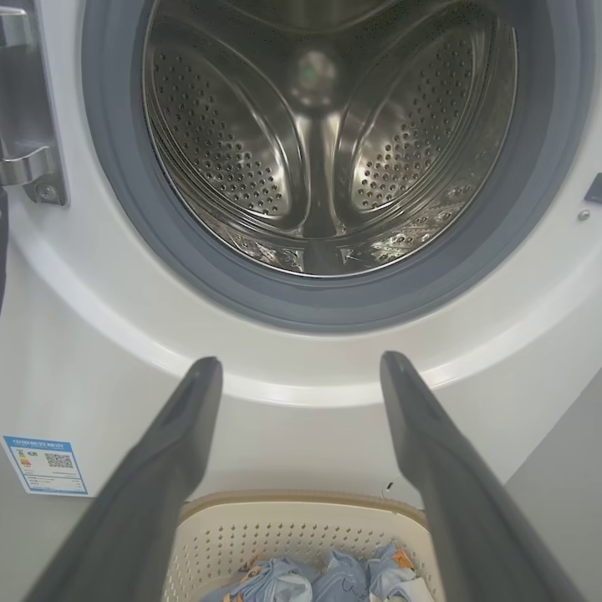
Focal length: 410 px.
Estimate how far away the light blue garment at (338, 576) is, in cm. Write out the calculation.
Actual span ≈ 4.5 cm
Edges: (321, 576), (366, 576)
Apparent span = 366 - 321 = 45 px
Depth = focal length · actual span / apparent span = 410 · 4.5 / 45 = 41.0 cm
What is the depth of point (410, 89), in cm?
54.5
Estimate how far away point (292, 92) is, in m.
0.552
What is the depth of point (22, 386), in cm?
36.3
